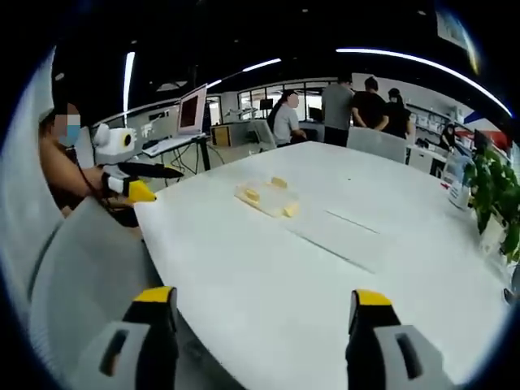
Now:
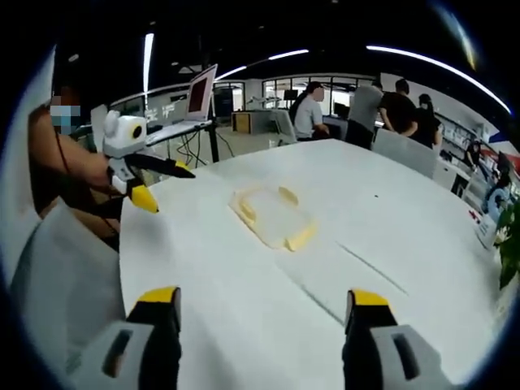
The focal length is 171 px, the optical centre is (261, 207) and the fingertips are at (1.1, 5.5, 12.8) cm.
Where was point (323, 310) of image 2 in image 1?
[319, 247]
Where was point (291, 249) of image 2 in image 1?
[289, 216]
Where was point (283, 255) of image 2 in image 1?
[283, 220]
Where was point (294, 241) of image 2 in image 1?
[290, 210]
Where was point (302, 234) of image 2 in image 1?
[294, 205]
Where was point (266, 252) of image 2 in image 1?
[270, 219]
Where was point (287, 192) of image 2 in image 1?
[278, 180]
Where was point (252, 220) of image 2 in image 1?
[256, 201]
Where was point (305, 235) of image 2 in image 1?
[297, 206]
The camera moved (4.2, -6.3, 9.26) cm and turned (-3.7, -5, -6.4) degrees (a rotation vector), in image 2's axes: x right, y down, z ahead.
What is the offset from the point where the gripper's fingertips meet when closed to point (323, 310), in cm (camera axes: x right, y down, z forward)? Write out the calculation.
Same point in image 1: (319, 247)
Lens distortion: too large to triangulate
Depth by eye ≈ 17.4 cm
Right of the camera ≈ 7.7 cm
Down from the camera ≈ 12.8 cm
From the fingertips = (right, down, depth) − fingertips = (7.7, 12.8, 17.4) − (1.1, 5.5, 12.8) = (6.6, 7.3, 4.6) cm
Would closing now pinch that exact spot? no
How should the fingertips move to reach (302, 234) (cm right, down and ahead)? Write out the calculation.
Same point in image 1: (294, 205)
Lens distortion: small
With the camera's turn undone = (294, 205) rotated by (3.7, 5, 6.4) degrees = (310, 198)
Parallax in y = 198 − 234 = -36 px
Pixels from centre = 198 − 207 = -9 px
Depth = (focal length × move down − pixels from centre × move ahead) / parallax = (171 × (-6.3) − (-9) × 9.26) / (-36) = (-1077.3 − (-83.34)) / (-36) = -993.96 / (-36) = 27.6 cm
Right of the camera ≈ 6.9 cm
Down from the camera ≈ 4.4 cm
From the fingertips = (right, down, depth) − fingertips = (6.9, 4.4, 27.6) − (1.1, 5.5, 12.8) = (5.8, -1.1, 14.8) cm
Would closing now pinch that exact spot? no
